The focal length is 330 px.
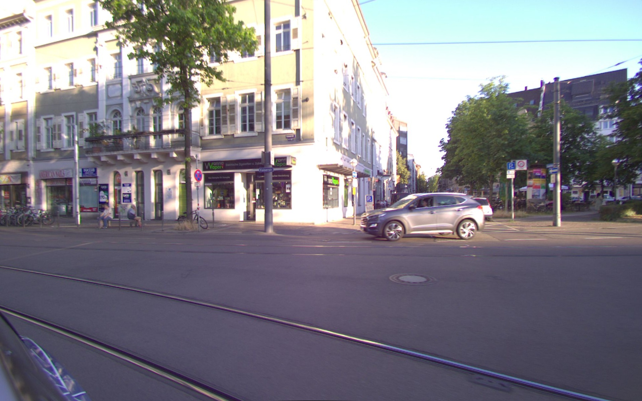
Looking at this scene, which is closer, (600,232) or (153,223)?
(600,232)

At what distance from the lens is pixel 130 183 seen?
900 inches

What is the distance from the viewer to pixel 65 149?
82.4 feet

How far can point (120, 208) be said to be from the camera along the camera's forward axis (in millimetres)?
22693

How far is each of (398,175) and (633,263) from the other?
209 feet

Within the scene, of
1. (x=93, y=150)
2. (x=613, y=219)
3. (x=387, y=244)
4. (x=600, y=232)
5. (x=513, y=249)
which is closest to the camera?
(x=513, y=249)

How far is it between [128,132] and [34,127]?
11.1 metres

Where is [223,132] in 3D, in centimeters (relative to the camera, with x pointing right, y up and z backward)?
(-567, 396, -2036)

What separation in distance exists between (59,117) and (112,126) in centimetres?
526

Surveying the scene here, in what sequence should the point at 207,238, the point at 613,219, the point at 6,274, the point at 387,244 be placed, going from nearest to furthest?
the point at 6,274 → the point at 387,244 → the point at 207,238 → the point at 613,219

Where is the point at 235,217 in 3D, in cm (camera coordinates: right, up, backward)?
(-489, -106, -2015)

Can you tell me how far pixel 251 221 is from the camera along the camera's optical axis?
20.7 meters

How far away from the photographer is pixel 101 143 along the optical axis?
22.6m

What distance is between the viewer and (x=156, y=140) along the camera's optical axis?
22.3 metres

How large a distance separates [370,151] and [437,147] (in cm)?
1597

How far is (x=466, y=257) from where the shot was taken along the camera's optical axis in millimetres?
8216

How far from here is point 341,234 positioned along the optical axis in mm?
14984

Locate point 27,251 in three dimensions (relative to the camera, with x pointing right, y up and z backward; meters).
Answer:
(-8.62, -1.52, -9.97)

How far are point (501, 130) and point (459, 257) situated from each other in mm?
18928

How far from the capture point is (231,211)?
20.3m

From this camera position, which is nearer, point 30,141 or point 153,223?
point 153,223

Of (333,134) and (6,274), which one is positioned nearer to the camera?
(6,274)

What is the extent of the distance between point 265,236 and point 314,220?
453 cm
